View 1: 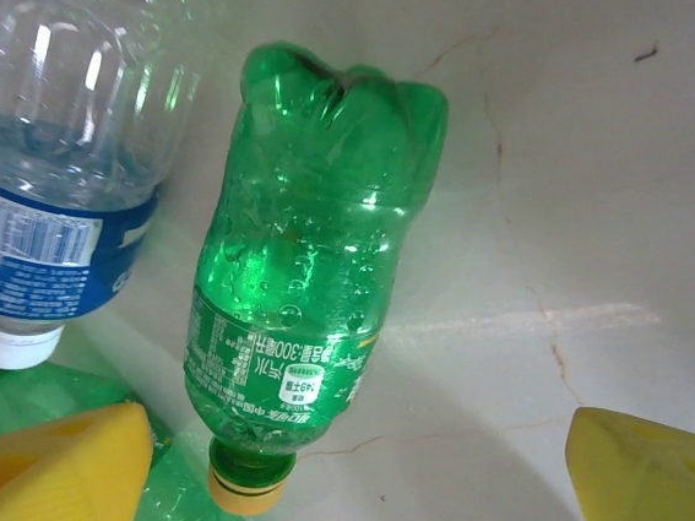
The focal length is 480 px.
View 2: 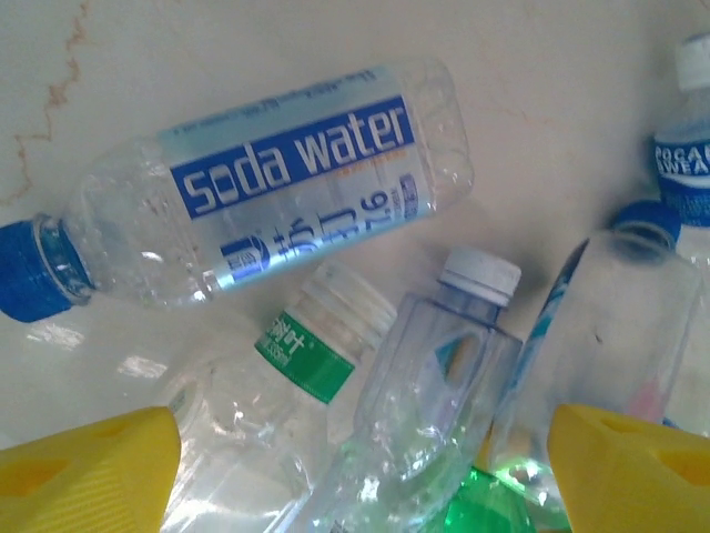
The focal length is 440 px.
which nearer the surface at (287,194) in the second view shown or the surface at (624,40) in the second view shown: the surface at (287,194) in the second view shown
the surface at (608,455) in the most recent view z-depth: 7.3 cm
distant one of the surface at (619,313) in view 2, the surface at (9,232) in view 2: the surface at (619,313) in view 2
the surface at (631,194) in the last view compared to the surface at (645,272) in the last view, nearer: the surface at (645,272) in the last view
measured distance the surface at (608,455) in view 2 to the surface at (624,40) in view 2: 23.2 cm
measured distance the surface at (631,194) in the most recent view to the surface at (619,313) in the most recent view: 10.1 cm
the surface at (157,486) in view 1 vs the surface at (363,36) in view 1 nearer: the surface at (363,36) in view 1
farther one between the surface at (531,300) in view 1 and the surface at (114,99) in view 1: the surface at (531,300) in view 1
